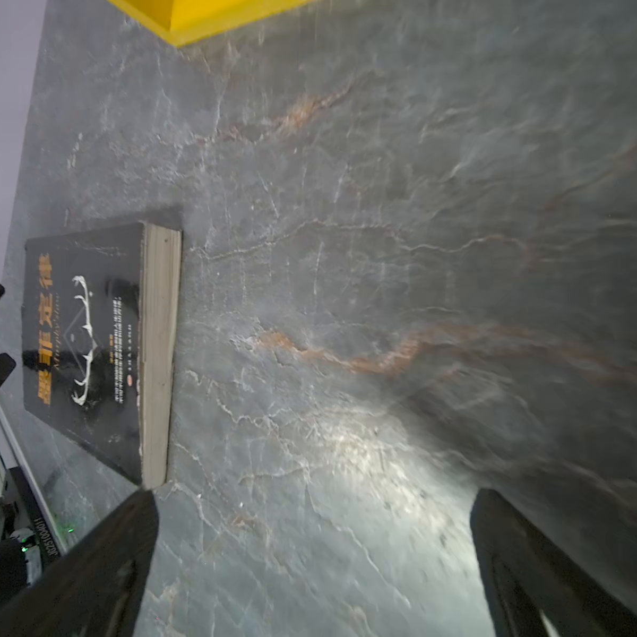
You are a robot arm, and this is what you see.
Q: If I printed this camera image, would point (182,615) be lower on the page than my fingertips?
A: Yes.
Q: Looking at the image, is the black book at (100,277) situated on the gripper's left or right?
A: Hmm, left.
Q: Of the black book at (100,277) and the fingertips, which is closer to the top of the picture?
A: The black book at (100,277) is closer to the top edge than the fingertips.
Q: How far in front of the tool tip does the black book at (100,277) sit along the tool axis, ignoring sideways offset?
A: That'd be 6.2 inches.
